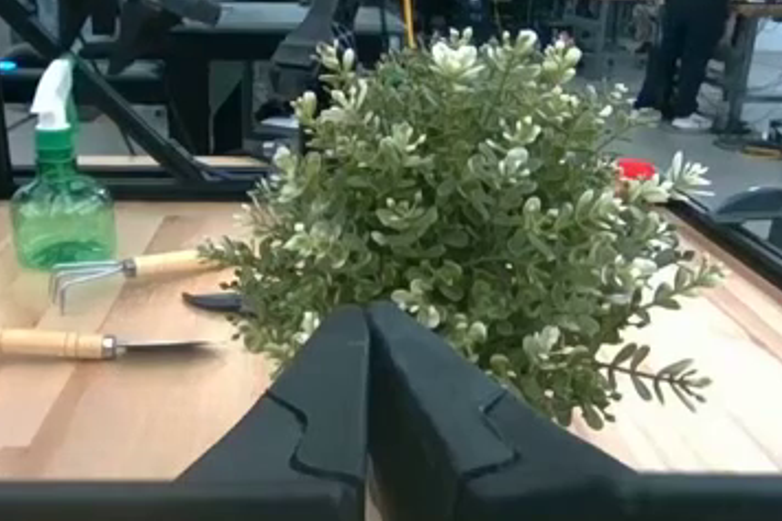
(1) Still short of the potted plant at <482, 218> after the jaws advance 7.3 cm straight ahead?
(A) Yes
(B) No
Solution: (A) Yes
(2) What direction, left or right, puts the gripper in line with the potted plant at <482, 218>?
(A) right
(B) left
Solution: (A) right
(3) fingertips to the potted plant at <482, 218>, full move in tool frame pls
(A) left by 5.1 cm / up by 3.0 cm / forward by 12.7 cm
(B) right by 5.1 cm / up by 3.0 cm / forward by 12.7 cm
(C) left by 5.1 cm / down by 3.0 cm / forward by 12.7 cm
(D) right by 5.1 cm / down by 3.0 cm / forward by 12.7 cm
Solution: (D) right by 5.1 cm / down by 3.0 cm / forward by 12.7 cm
